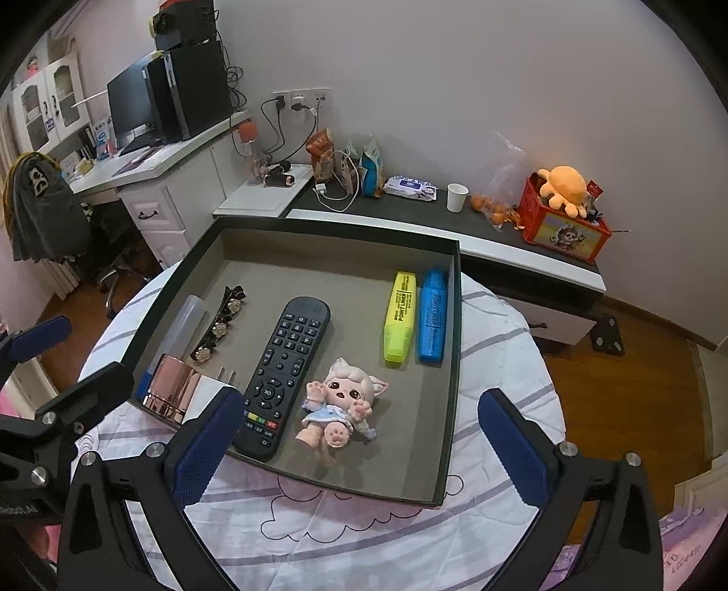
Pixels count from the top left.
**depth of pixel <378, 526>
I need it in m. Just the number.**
0.163

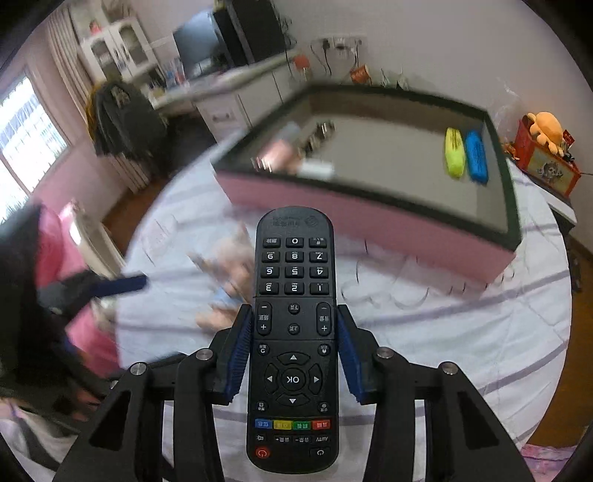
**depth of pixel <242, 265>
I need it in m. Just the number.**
0.162

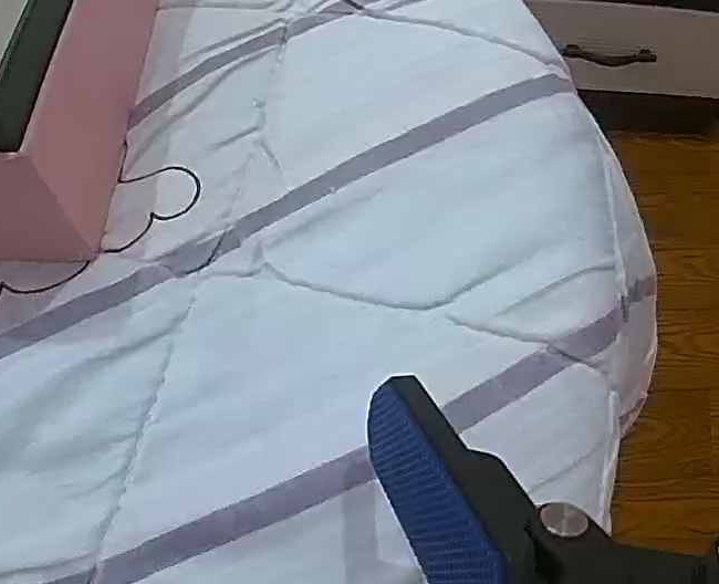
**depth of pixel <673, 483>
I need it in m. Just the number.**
0.831

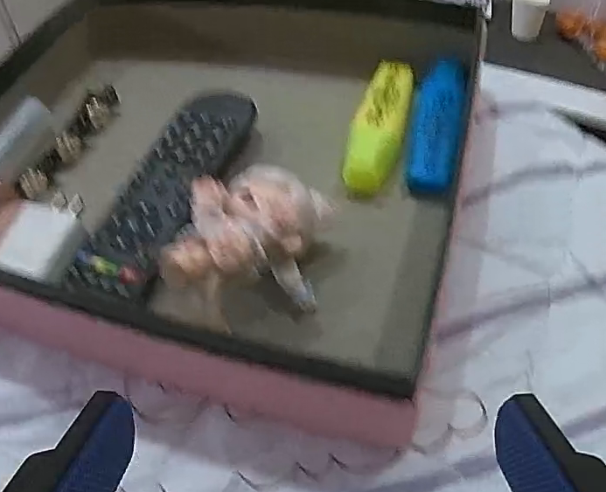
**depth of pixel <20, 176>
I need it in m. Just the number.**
0.296

